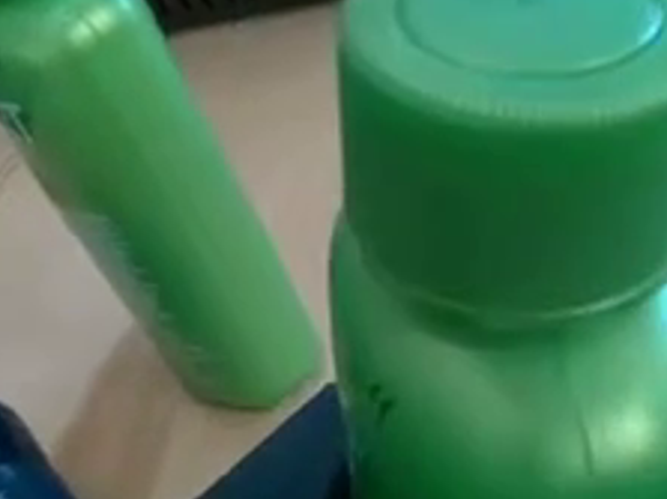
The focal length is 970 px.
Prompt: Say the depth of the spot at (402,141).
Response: 5.3 centimeters.

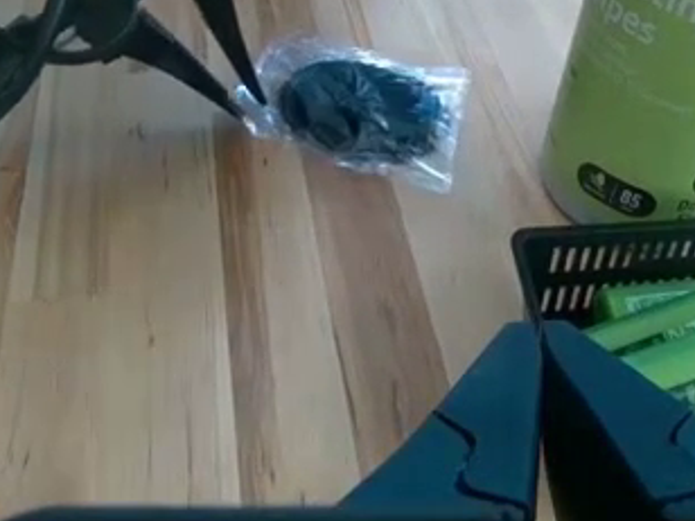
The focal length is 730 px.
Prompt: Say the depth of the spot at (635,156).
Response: 31.4 centimeters.

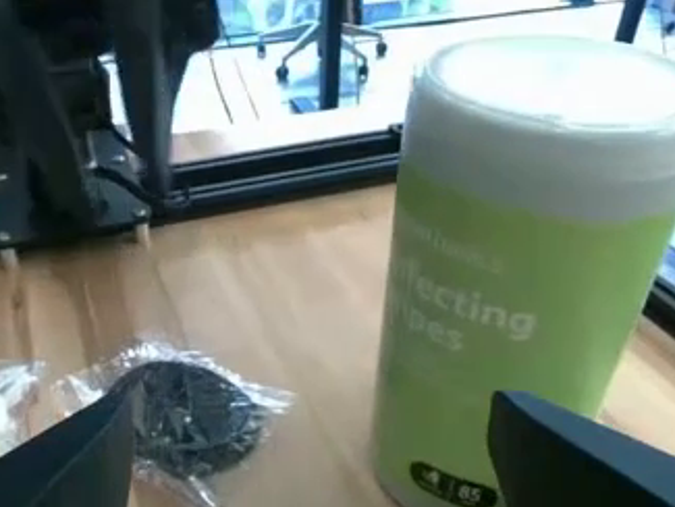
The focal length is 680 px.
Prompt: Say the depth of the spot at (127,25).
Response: 16.0 centimeters.

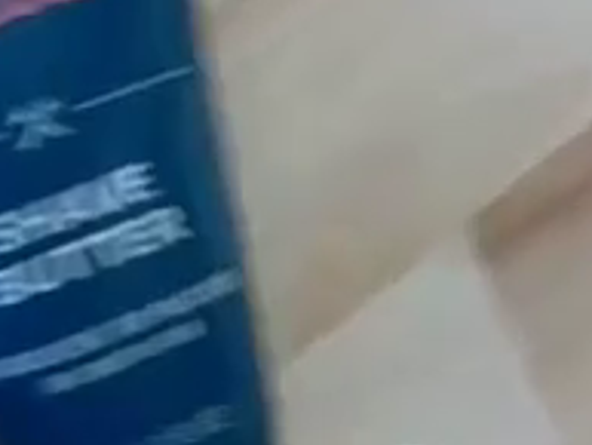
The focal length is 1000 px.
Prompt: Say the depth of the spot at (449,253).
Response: 14.1 centimeters.

